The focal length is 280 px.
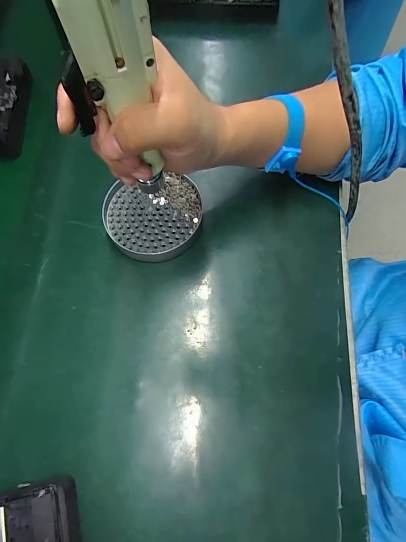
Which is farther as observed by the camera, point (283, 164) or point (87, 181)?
point (87, 181)

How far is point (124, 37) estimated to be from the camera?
158 millimetres

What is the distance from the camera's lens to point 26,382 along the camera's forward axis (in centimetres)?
26.2

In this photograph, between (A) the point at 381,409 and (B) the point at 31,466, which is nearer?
(B) the point at 31,466

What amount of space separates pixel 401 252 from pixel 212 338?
123.4cm

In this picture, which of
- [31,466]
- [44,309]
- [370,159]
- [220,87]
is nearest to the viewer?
[31,466]

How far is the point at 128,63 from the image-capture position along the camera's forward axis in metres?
0.169

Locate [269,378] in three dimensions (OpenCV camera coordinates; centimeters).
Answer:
(6.7, 11.2, 27.3)

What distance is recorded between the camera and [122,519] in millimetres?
213

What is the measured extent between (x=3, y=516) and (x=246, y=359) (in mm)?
258

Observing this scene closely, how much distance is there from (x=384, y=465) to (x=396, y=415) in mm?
52

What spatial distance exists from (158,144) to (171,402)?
0.225 metres

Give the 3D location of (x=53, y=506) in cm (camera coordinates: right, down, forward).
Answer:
(-12.8, 20.2, 19.9)

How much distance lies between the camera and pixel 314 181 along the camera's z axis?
14.03 inches

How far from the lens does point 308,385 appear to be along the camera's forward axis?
0.270m

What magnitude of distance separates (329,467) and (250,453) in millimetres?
73

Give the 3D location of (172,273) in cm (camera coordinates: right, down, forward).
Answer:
(-3.6, 0.7, 31.8)

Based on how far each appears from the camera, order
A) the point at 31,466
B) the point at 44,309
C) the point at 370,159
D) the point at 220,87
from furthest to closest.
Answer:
the point at 220,87 → the point at 370,159 → the point at 44,309 → the point at 31,466

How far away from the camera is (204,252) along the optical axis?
334 millimetres

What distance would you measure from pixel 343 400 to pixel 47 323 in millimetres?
317

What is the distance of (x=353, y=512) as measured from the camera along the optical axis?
0.224 metres

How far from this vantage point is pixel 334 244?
338 mm

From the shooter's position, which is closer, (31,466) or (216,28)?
(31,466)
